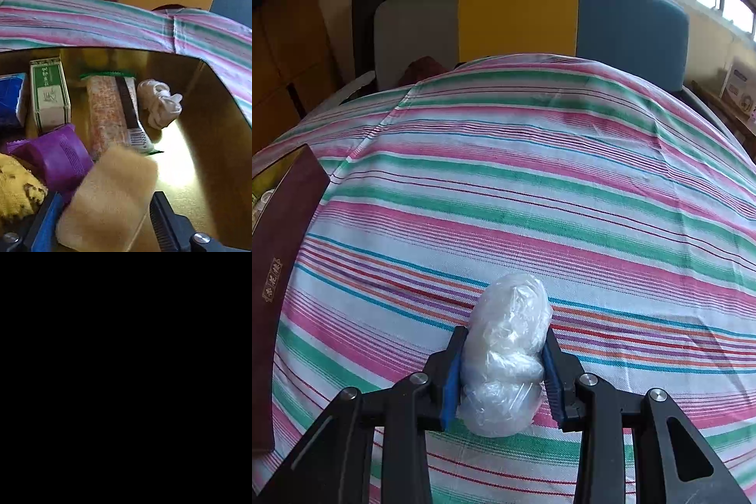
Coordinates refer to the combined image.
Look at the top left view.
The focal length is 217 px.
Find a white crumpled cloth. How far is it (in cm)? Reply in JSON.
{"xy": [160, 104], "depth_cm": 20.0}
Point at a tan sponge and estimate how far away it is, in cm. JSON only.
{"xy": [110, 203], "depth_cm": 10.7}
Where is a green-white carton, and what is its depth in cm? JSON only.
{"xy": [48, 93], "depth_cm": 17.4}
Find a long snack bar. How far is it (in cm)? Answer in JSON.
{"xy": [114, 110], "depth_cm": 18.3}
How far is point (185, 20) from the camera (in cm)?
38.3
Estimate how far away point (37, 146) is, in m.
0.143
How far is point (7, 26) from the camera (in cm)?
30.7
